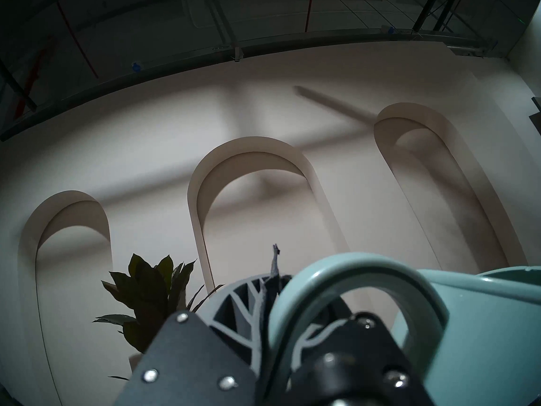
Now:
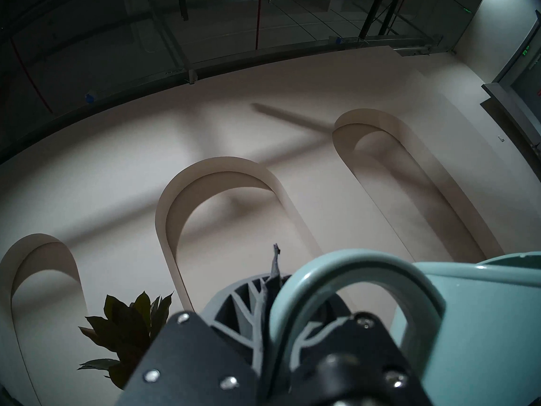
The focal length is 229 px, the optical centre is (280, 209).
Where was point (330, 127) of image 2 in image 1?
[373, 118]
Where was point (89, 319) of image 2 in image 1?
[112, 274]
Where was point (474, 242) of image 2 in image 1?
[504, 258]
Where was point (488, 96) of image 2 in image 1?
[537, 110]
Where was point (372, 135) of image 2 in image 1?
[416, 132]
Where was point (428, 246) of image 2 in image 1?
[457, 255]
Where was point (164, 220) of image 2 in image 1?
[196, 192]
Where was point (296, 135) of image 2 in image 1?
[337, 122]
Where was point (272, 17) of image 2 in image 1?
[325, 1]
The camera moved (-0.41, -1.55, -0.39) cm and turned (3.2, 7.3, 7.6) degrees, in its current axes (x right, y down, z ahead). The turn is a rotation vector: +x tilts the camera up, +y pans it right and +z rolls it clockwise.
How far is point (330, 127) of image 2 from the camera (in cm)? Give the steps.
In image 1: (373, 118)
Lens distortion: small
Without the rotation = (373, 118) rotated by (-3.2, -7.3, -7.6) degrees = (328, 127)
Parallax in x = 328 - 330 = -2 px, too small to triangulate
Estimated depth ≈ 177.0 cm
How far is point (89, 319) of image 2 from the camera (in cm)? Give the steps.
In image 1: (112, 274)
Lens distortion: too large to triangulate
Estimated depth ≈ 71.1 cm
